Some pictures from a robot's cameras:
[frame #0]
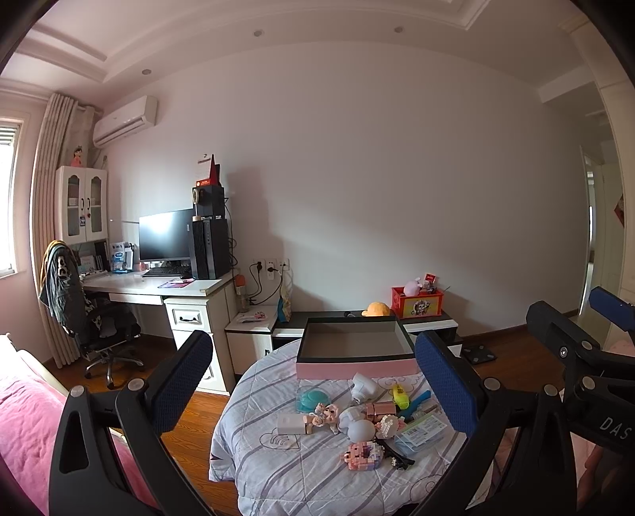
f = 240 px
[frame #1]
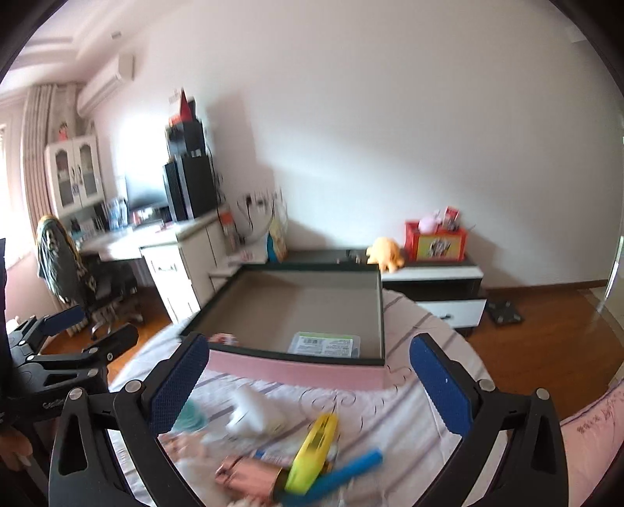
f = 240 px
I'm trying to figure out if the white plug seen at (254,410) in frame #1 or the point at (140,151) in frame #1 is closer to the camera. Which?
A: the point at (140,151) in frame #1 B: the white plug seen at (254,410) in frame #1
B
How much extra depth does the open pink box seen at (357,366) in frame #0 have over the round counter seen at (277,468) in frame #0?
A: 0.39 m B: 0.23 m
B
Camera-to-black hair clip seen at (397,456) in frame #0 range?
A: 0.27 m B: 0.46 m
A
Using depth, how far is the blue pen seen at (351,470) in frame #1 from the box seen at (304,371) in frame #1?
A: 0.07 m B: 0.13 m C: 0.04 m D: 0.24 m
B
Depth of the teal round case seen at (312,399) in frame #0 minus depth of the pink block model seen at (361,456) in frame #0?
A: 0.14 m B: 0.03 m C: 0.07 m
A
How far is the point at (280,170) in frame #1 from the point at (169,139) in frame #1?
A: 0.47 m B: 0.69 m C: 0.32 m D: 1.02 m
B
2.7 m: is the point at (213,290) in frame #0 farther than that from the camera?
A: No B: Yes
A
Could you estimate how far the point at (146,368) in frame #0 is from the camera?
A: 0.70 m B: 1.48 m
B
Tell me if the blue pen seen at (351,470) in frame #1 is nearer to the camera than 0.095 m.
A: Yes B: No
B
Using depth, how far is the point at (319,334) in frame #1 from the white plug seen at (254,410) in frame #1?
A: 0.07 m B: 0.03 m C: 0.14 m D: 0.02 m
C
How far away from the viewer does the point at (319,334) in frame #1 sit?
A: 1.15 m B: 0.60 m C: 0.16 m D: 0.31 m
D
